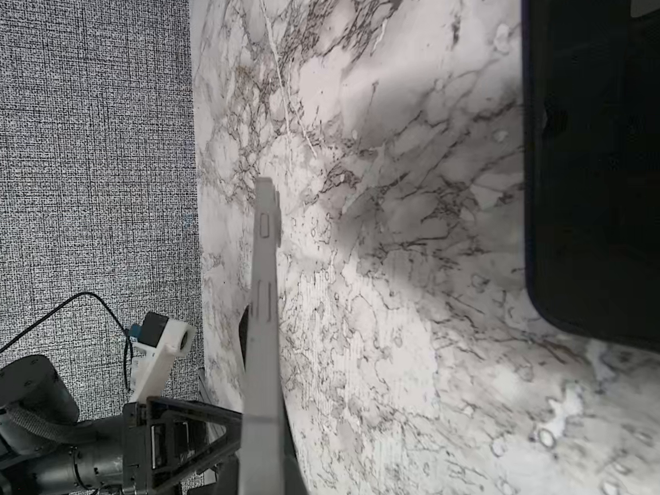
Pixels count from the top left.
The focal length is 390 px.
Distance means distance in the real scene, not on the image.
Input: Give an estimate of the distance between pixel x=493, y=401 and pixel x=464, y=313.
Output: Estimated: 3.0 cm.
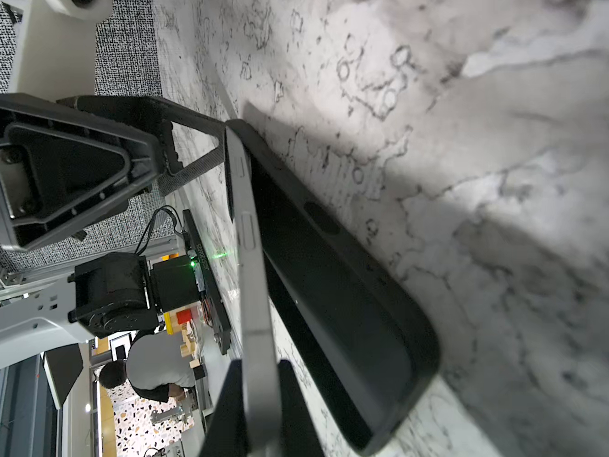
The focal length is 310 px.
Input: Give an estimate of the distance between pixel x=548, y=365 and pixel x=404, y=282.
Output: Estimated: 3.4 cm.
